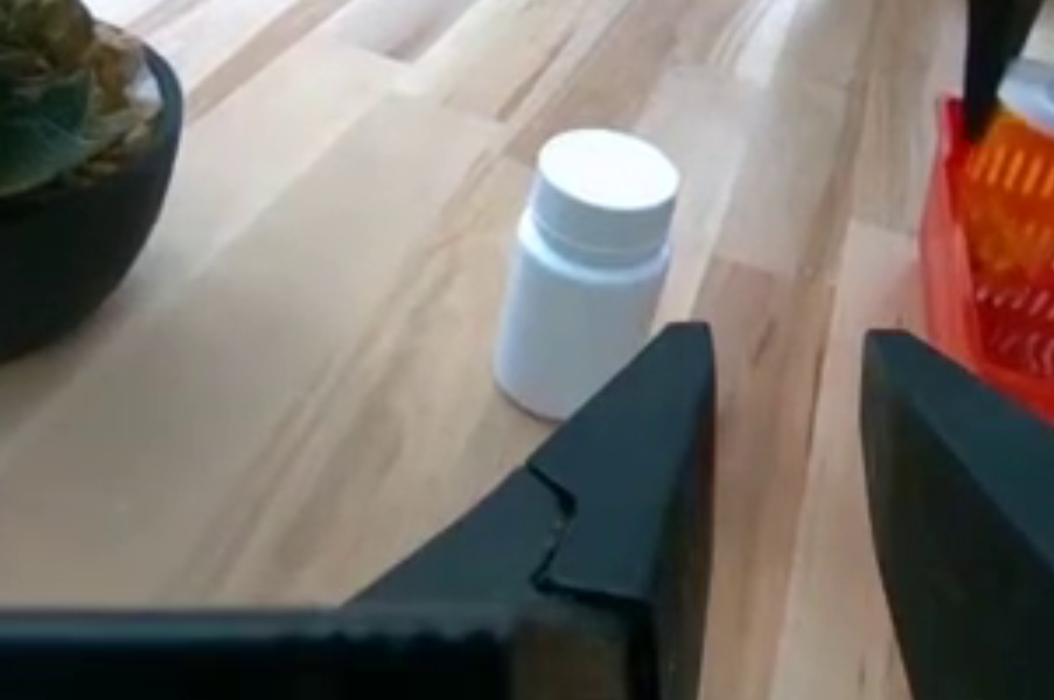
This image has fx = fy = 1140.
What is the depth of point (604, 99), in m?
0.45
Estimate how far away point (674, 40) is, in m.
0.52
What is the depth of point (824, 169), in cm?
44.7
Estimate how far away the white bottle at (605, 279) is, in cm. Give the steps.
True span ≈ 3.6 cm
Endpoints: (514, 261), (659, 290)
Span in pixels = √((659 - 514)² + (290 - 261)²) = 148 px
Depth = focal length × true span / span in pixels = 1140 × 3.6 / 148 = 27.7 cm
